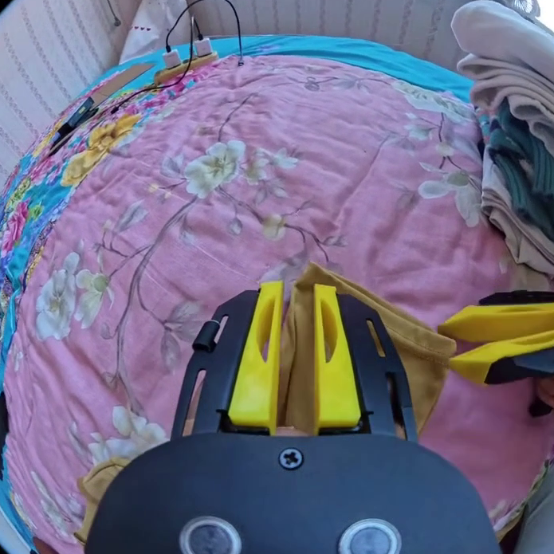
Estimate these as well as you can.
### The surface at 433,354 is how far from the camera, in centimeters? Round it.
16 cm

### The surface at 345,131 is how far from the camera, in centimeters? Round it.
28 cm

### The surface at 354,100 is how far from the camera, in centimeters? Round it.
31 cm

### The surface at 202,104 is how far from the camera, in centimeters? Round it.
37 cm

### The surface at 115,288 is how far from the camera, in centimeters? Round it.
23 cm

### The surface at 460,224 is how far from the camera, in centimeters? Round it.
21 cm

